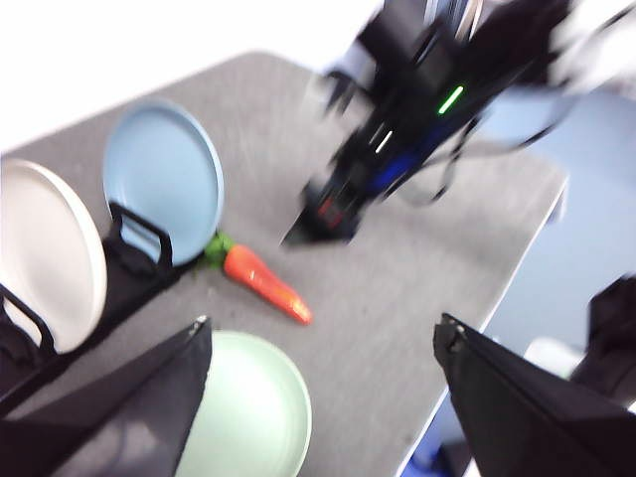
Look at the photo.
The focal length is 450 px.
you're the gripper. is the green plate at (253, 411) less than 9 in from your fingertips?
No
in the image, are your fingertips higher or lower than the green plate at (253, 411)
Higher
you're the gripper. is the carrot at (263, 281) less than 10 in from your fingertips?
No
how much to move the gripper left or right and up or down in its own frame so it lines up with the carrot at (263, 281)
Left by 3.1 in, down by 7.1 in
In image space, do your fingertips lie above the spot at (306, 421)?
Yes
